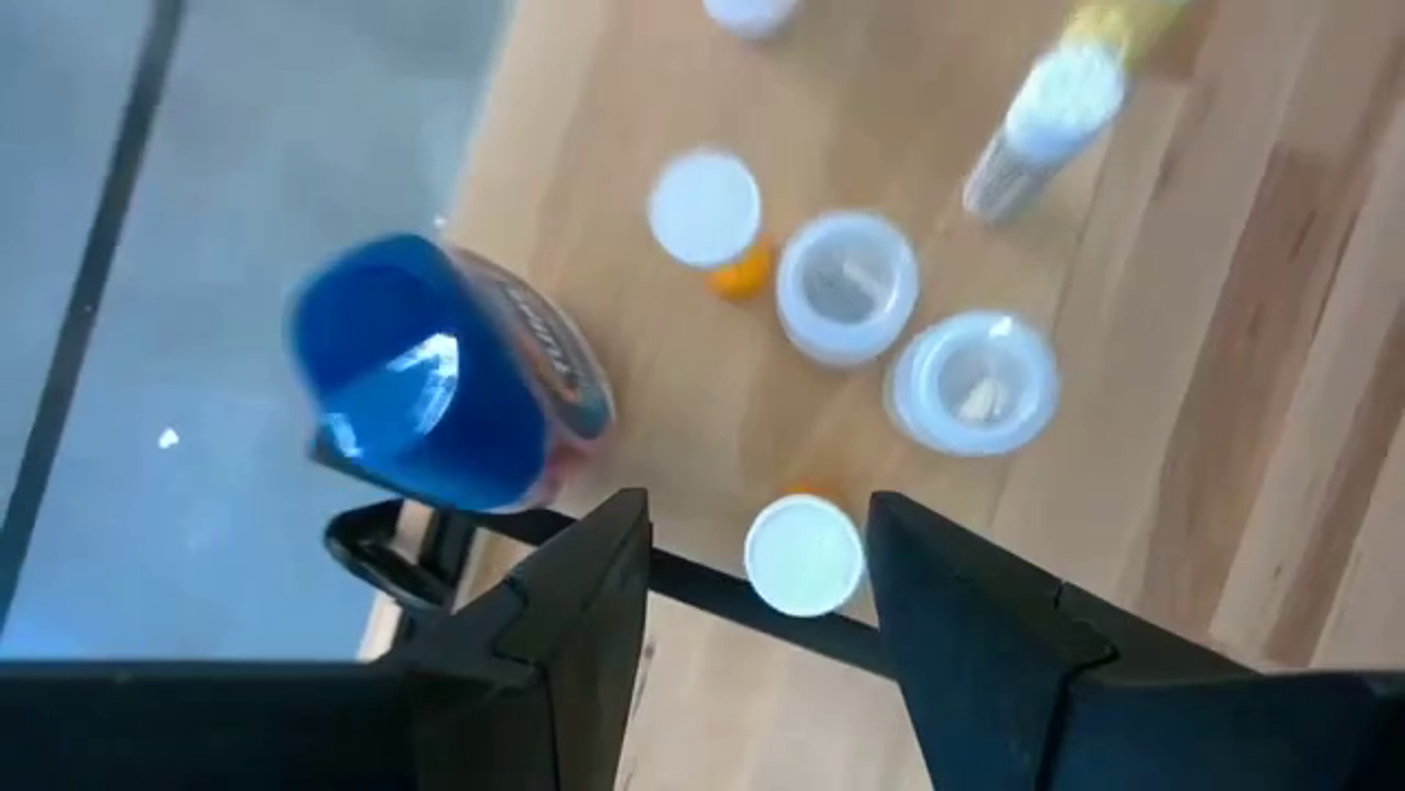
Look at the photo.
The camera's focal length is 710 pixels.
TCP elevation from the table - 25.7 cm
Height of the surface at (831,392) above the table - 14.9 cm
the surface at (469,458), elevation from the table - 23.0 cm
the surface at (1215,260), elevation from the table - 0.0 cm
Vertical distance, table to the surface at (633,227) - 15.0 cm
